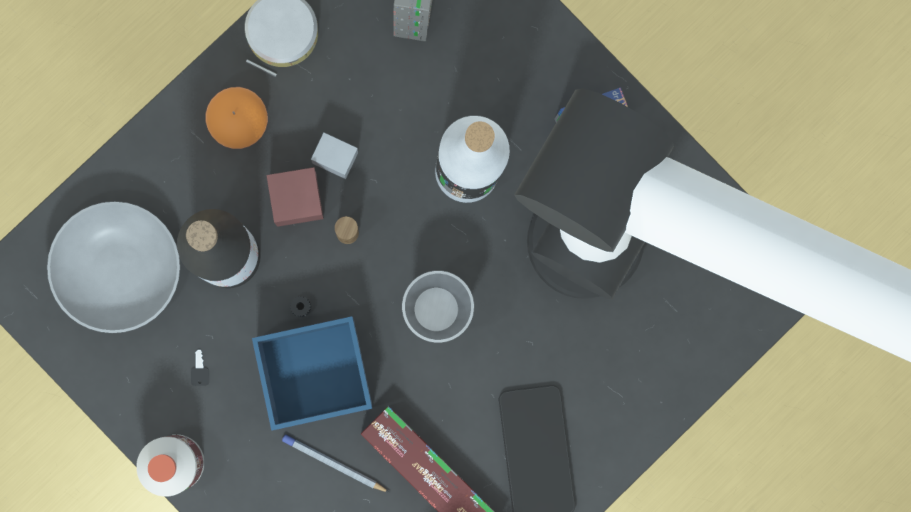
1. What's the camera depth reading for the point at (746, 1)? Reply in plain English.
Roughly 304 centimetres.
2. How far does the camera sit from the bowl @ (113, 267)? Reply in plain English.
207 centimetres, roughly.
3. Checking: how far is the block @ (334, 156) from my camera right now? Reply in plain English.
About 205 centimetres.
4. Please report the distance between the lens and the cup @ (438, 306). Reply in plain English.
Estimated at 208 centimetres.
